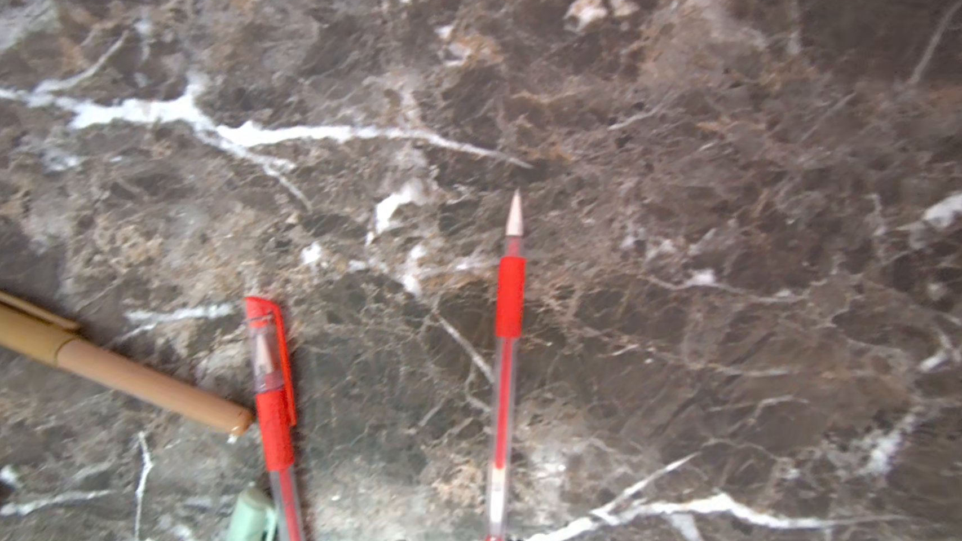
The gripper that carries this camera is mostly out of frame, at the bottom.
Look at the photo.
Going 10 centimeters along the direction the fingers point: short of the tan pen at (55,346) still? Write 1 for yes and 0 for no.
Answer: 0
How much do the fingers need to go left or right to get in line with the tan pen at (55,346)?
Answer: 16.1 centimeters left
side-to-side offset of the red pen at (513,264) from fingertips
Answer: 2.4 centimeters right
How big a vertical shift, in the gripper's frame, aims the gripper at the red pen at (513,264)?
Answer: 3.7 centimeters up
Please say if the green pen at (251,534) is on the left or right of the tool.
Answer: left
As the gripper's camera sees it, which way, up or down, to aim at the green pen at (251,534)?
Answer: down
